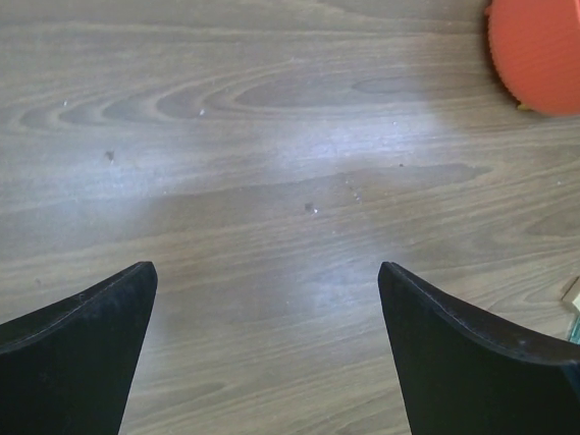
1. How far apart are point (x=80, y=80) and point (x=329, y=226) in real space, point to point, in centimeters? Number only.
20.9
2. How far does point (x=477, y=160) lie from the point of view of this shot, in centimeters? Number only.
36.0
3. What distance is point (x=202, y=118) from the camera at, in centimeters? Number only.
29.0
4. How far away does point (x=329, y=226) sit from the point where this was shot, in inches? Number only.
12.7
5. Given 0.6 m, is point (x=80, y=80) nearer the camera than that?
Yes
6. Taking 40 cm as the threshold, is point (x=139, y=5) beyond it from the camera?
No
